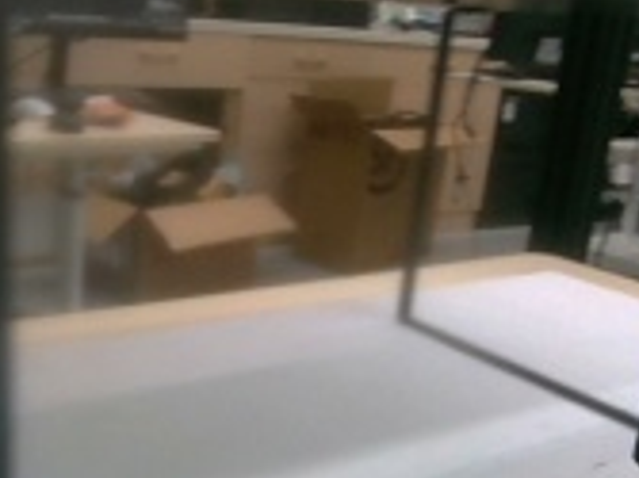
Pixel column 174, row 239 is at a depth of 2.29m.
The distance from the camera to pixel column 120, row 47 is 2.61m.
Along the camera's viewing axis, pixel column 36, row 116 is 1.50m out.
